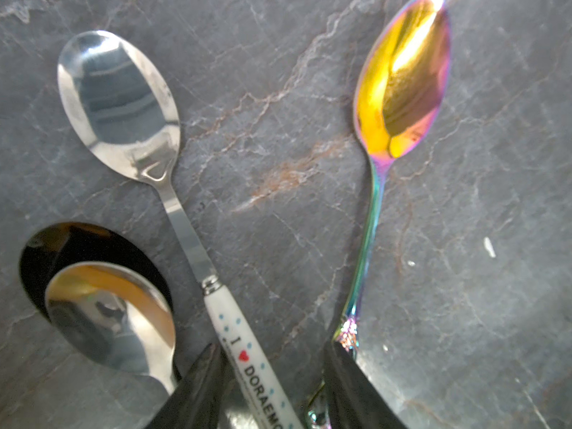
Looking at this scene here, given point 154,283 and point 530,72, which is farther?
point 530,72

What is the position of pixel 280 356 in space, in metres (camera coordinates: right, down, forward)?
(-0.003, 0.056, 0.099)

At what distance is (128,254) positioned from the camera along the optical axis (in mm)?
90

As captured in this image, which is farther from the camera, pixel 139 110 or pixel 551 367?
pixel 551 367

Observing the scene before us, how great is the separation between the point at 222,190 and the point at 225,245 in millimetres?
21

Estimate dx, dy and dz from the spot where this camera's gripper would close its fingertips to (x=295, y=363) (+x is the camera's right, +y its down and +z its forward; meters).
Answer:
(0.009, 0.007, 0.005)

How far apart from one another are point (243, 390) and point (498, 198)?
0.437 feet

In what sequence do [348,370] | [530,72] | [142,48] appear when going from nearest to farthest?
1. [348,370]
2. [142,48]
3. [530,72]

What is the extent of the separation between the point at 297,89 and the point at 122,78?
0.228 feet

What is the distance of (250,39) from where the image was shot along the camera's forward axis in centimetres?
10.2

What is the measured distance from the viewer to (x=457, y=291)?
0.359 ft

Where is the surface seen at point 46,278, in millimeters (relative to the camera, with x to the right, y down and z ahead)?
(-88, 22, 83)

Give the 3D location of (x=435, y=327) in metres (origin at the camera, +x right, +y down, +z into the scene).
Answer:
(0.065, 0.046, 0.108)

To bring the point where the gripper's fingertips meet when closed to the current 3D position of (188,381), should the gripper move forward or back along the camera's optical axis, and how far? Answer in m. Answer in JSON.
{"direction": "back", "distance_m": 0.025}

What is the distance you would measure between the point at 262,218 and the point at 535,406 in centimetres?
14.4

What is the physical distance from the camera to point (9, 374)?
8.7 centimetres

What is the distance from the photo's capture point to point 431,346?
10.7 centimetres

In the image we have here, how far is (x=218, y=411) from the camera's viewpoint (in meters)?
0.09

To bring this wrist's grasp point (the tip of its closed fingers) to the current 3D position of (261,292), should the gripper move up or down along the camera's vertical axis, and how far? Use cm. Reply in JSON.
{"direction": "up", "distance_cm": 2.1}

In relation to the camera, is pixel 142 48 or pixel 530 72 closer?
pixel 142 48

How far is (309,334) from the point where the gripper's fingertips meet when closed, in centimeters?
1.6

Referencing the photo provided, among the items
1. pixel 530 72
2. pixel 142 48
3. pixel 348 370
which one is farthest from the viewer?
pixel 530 72

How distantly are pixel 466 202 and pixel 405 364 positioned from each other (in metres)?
0.07

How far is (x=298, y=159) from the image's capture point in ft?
0.34

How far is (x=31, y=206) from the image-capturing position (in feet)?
0.29

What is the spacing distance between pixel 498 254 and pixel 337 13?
12.3 cm

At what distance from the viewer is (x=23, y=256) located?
0.283 feet
